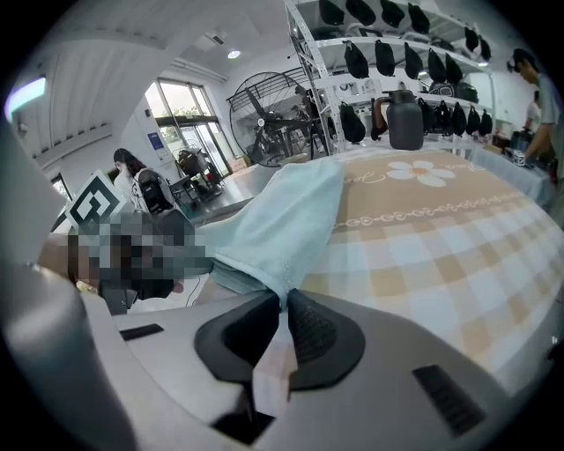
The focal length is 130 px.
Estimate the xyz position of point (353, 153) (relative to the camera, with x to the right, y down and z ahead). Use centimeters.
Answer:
(27.9, -28.4, 46.4)

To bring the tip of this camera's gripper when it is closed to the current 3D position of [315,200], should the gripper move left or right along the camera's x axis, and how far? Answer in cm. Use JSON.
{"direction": "right", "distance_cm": 5.6}

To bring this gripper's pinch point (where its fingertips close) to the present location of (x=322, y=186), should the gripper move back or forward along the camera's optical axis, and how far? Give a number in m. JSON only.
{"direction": "forward", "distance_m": 0.111}

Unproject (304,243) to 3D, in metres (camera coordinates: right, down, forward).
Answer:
(0.023, 0.023, 0.153)

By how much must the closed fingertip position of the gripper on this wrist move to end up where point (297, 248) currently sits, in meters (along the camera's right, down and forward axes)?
(0.022, -0.024, 0.043)

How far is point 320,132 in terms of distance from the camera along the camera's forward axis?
2139 millimetres

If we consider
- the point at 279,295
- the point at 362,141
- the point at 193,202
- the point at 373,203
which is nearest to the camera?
the point at 279,295

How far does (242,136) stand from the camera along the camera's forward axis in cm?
487.0

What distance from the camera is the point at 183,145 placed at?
298.6 centimetres

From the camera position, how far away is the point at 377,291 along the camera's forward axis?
0.327 ft

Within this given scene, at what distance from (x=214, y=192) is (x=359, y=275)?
3.741 metres

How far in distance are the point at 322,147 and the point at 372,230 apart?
3218mm

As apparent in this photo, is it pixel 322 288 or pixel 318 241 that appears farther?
pixel 318 241

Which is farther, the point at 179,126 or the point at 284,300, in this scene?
the point at 179,126

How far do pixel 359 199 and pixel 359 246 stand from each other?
11.2cm

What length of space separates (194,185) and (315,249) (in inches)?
149.97

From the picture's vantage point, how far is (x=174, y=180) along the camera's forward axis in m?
2.531

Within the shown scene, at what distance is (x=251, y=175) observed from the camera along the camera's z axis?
3.275 metres

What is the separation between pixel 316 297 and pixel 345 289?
0.143 feet

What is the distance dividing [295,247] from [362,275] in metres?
0.078

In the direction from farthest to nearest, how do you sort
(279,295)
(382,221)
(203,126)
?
1. (203,126)
2. (382,221)
3. (279,295)

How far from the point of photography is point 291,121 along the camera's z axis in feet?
2.827

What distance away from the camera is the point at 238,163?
4.901 m

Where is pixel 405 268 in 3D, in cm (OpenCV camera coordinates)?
(12.2, 4.5, 10.2)

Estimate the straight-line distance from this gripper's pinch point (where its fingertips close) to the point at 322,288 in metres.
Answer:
0.049

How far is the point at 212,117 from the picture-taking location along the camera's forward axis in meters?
4.212

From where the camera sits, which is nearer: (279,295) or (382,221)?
(279,295)
